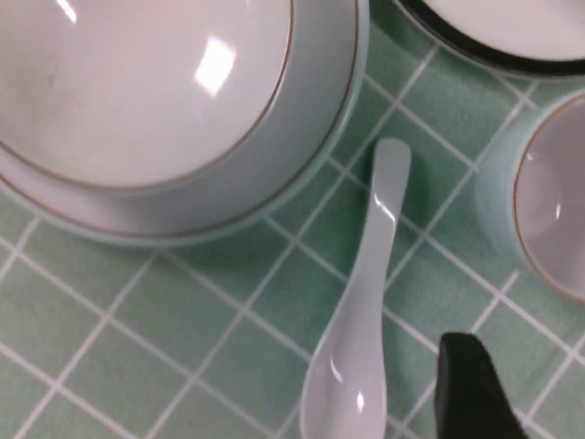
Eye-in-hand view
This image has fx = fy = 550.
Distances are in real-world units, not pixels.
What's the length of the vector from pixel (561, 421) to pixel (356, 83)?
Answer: 19.4 cm.
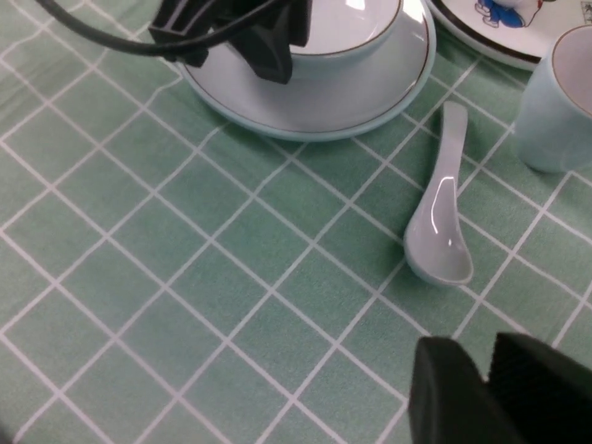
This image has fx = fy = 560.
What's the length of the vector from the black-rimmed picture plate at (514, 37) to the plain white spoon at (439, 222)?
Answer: 16.7 cm.
